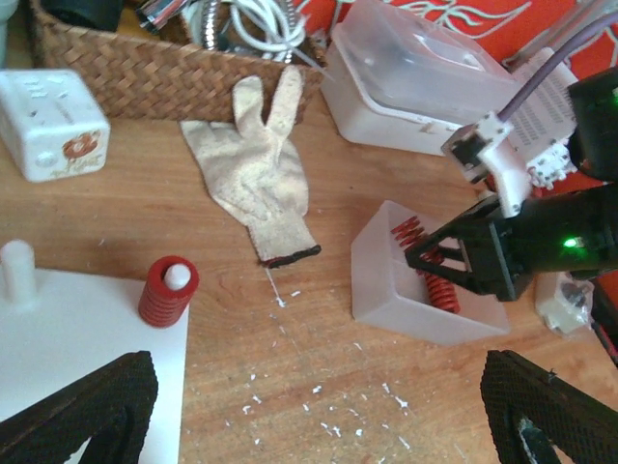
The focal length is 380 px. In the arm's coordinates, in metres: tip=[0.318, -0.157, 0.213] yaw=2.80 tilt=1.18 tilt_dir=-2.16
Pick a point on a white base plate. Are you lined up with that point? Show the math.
White base plate: pixel (84, 323)
Spot straight below the gripper: (161, 462)
Error right in the picture ≈ -0.068 m
Error up in the picture ≈ 0.070 m
Picture right, in the arm's axes = (cos(yaw), sin(yaw)) = (cos(2.80), sin(2.80)) = (-0.942, 0.335)
Picture up, in the arm's axes = (-sin(yaw), cos(yaw)) = (-0.335, -0.942)
Move = error right × picture right + error up × picture up = -0.068 × (-0.942, 0.335) + 0.070 × (-0.335, -0.942) = (0.041, -0.089) m
Target = tip + move = (0.318, -0.157) + (0.041, -0.089) = (0.359, -0.246) m
Distance to move = √(0.041² + (-0.089)²) = 0.098 m
Lined up (within 0.02 m)? 0.098 ≥ 0.02, so no
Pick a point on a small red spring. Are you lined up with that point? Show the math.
Small red spring: pixel (408, 234)
Spot straight below the gripper: (161, 462)
Error right in the picture ≈ 0.168 m
Error up in the picture ≈ 0.190 m
Picture right, in the arm's axes = (cos(yaw), sin(yaw)) = (cos(2.80), sin(2.80)) = (-0.942, 0.335)
Picture up, in the arm's axes = (-sin(yaw), cos(yaw)) = (-0.335, -0.942)
Move = error right × picture right + error up × picture up = 0.168 × (-0.942, 0.335) + 0.190 × (-0.335, -0.942) = (-0.222, -0.123) m
Target = tip + move = (0.318, -0.157) + (-0.222, -0.123) = (0.096, -0.280) m
Distance to move = √((-0.222)² + (-0.123)²) = 0.254 m
Lined up (within 0.02 m)? 0.254 ≥ 0.02, so no
